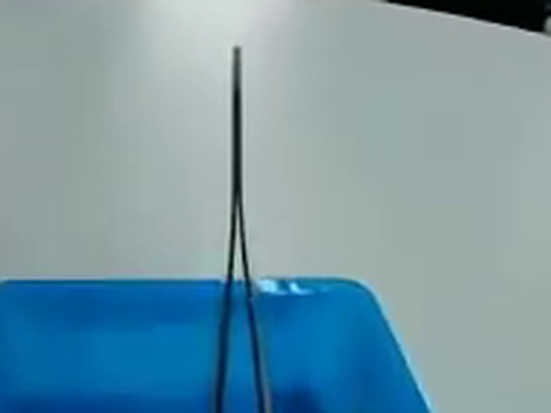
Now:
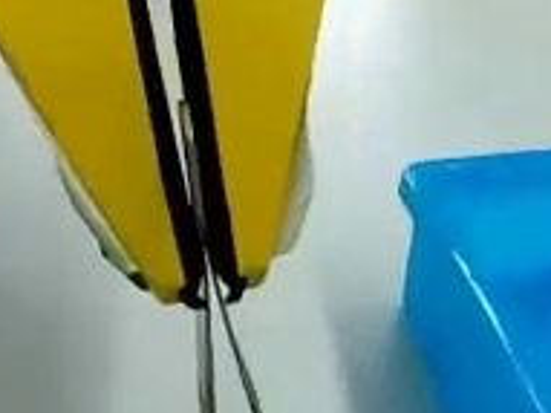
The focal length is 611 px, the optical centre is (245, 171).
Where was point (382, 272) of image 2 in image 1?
hidden
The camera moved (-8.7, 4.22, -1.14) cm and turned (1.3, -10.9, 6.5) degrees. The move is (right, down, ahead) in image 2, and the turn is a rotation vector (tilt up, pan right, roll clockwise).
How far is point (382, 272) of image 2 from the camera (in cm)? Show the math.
Same point in image 1: hidden, so can't triangulate
Depth by eye ≈ 22.2 cm
